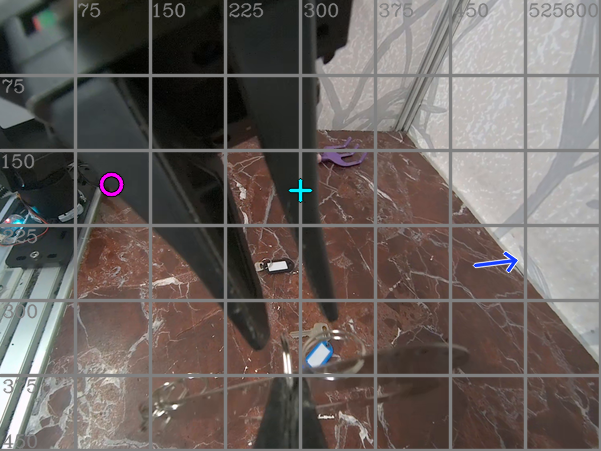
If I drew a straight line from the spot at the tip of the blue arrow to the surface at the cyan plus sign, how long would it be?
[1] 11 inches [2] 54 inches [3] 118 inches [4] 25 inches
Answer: 4
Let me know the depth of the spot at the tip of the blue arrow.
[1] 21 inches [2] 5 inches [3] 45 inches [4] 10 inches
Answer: 1
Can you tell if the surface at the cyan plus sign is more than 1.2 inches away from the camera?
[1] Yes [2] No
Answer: 1
